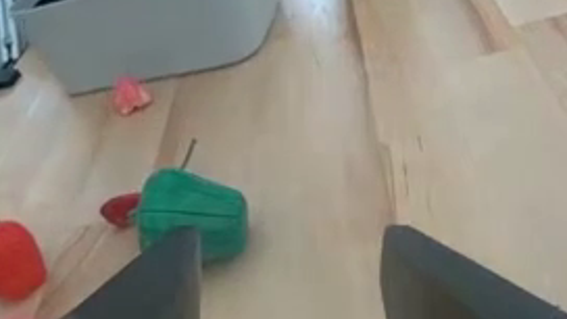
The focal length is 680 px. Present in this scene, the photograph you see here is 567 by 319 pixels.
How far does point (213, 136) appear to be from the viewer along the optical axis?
0.429 metres

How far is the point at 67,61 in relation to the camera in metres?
0.519

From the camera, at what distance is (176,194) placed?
0.315m

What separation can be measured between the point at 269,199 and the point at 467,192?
101mm

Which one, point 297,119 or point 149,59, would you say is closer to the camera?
point 297,119

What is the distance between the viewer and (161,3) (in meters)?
0.473

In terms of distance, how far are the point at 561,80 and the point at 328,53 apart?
0.522 feet

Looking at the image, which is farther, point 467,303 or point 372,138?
point 372,138

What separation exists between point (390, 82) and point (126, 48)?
208 mm

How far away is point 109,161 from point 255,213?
0.445ft

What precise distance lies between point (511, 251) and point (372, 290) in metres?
0.060

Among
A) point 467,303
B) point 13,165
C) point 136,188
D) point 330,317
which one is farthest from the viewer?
point 13,165

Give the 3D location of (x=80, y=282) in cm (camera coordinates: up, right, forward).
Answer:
(-6.5, -10.7, 35.1)

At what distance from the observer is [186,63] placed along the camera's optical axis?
1.655 ft

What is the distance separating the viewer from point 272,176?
37.5cm

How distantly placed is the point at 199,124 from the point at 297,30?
0.123 metres

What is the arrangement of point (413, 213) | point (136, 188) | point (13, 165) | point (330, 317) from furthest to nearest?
1. point (13, 165)
2. point (136, 188)
3. point (413, 213)
4. point (330, 317)

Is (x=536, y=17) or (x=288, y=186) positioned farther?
(x=536, y=17)

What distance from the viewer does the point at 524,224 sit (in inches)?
11.66

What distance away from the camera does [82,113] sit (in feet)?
1.681

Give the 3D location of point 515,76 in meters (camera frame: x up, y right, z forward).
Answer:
(0.047, 0.129, 0.384)

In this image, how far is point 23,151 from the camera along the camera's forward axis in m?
0.494

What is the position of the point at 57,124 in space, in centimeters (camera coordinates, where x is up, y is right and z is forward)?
(2.8, -17.6, 51.3)
